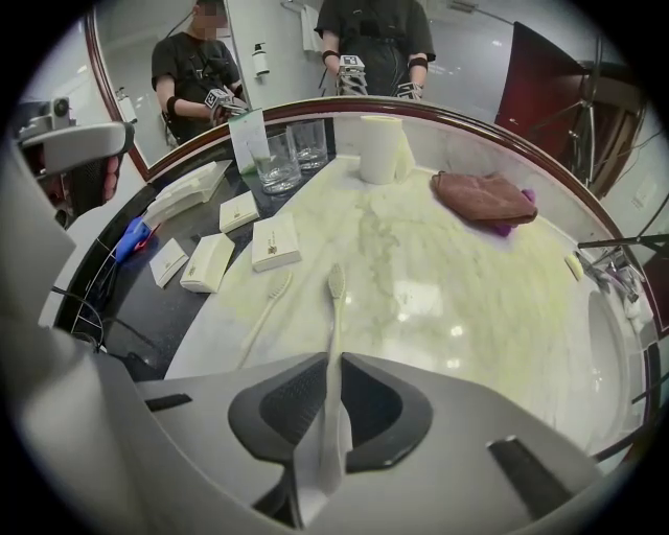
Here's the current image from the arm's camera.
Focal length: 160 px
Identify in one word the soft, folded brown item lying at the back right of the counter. towel
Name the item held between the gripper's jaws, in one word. toothbrush
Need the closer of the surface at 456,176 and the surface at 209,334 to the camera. The surface at 209,334
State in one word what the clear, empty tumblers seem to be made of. glass
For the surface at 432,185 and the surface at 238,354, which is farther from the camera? The surface at 432,185
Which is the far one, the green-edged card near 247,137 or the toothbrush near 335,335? The green-edged card
